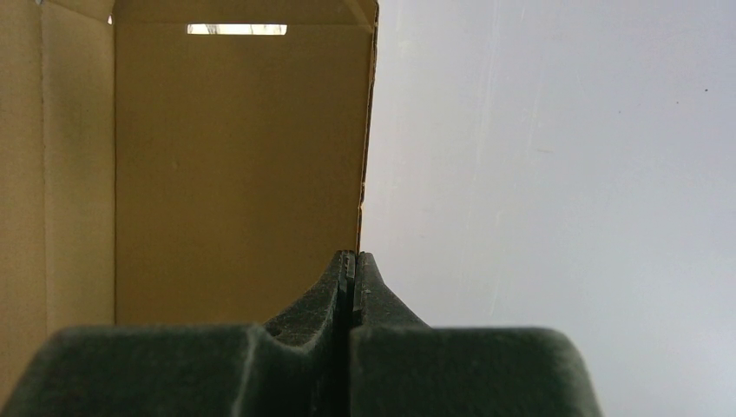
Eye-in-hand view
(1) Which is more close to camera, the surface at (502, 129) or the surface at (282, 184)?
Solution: surface at (282, 184)
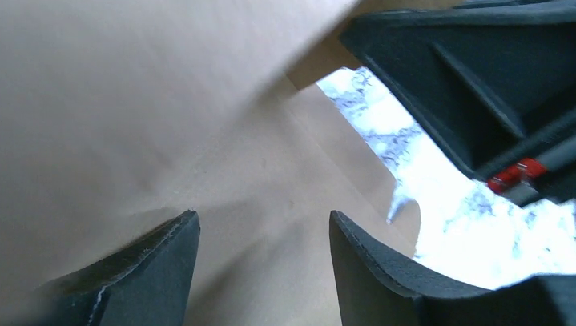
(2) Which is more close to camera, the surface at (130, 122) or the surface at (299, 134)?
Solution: surface at (130, 122)
